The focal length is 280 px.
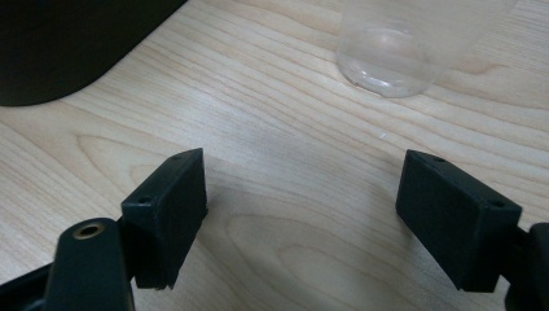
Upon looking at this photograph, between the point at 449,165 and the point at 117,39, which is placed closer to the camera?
the point at 449,165

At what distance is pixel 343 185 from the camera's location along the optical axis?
0.11 m

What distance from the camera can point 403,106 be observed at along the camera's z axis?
0.411ft

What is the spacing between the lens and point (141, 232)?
6.1 cm

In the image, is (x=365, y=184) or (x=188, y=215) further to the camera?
(x=365, y=184)

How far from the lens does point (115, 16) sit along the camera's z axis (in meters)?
0.13

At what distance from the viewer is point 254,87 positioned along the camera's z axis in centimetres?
13.1

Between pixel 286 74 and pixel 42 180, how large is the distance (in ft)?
0.36

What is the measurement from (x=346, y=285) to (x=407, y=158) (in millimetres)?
45

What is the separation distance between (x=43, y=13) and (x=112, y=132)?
48mm

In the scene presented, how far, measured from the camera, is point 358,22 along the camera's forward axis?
0.375 ft

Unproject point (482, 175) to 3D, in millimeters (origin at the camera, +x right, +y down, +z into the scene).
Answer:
(81, 8, 109)

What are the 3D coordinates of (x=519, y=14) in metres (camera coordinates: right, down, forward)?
(0.136, -0.078, 0.155)

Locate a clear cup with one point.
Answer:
(395,52)

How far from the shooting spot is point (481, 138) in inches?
4.62

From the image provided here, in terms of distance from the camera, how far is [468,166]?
4.37 inches

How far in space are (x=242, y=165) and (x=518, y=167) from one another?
109 mm

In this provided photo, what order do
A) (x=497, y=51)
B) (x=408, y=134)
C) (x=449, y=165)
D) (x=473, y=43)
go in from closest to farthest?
(x=449, y=165) < (x=473, y=43) < (x=408, y=134) < (x=497, y=51)
